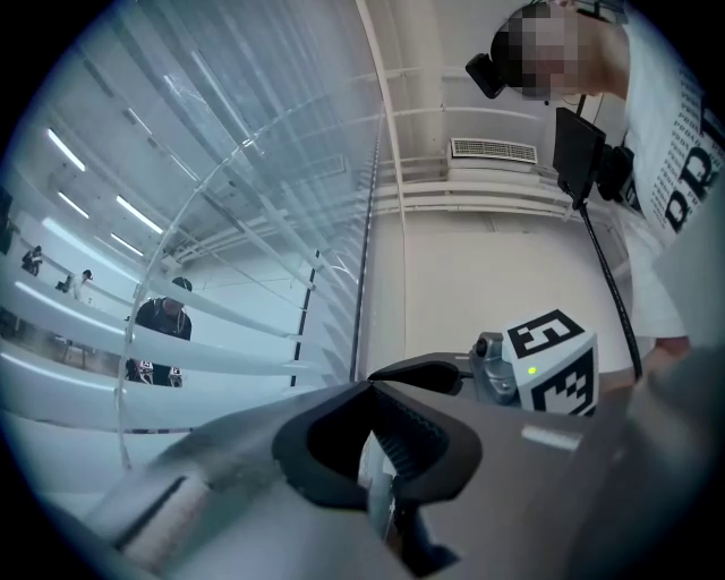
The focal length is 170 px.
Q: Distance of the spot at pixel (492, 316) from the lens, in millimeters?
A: 1455 mm.
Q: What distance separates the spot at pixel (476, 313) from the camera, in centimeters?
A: 149.5 cm.
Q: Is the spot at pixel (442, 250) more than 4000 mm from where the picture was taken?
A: No.
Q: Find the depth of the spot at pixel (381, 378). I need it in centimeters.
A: 16.3 cm.
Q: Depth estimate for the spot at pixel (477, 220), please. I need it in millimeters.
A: 1918 mm.
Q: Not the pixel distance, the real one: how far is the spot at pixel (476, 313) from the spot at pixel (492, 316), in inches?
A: 6.9 in.
